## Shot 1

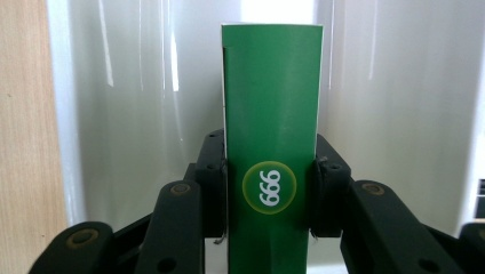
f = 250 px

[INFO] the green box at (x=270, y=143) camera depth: 79 mm.
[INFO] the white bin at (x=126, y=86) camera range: 207 mm.
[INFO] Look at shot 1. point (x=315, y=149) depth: 82 mm.
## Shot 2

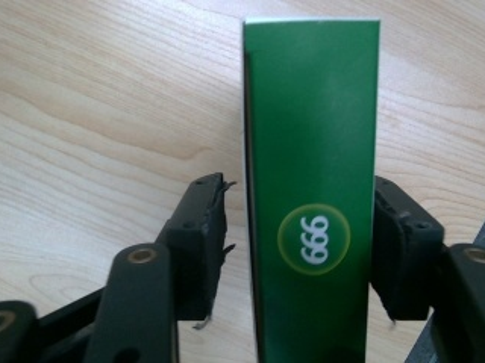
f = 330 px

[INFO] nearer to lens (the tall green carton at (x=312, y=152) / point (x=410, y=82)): The tall green carton at (x=312, y=152).
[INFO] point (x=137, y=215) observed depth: 219 mm.
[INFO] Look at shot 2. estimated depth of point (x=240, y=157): 211 mm.
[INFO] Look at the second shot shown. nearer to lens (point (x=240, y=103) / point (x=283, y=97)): Point (x=283, y=97).
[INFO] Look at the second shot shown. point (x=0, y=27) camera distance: 196 mm.
